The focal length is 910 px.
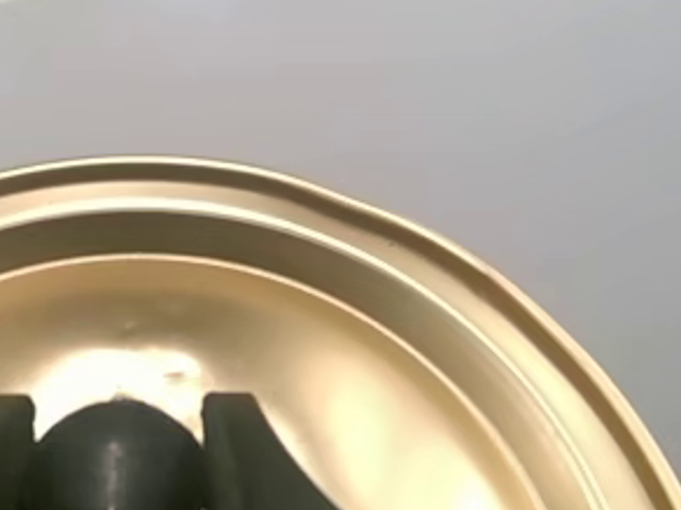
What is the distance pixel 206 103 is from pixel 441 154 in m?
0.103

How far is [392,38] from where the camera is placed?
16.24 inches

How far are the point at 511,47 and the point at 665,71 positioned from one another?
6.5 centimetres

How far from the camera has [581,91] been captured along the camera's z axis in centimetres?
40.1

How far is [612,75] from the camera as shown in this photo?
0.407 m

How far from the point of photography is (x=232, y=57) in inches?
15.91

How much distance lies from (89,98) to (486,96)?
172 millimetres

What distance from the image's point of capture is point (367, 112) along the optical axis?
391mm

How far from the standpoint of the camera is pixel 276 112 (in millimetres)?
388

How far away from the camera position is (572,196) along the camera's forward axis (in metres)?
0.363

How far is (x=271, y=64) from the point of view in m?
0.403

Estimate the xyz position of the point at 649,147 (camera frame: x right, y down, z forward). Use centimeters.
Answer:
(12.3, -4.4, 38.3)

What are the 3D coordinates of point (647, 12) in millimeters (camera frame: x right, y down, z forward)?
(138, -111, 429)

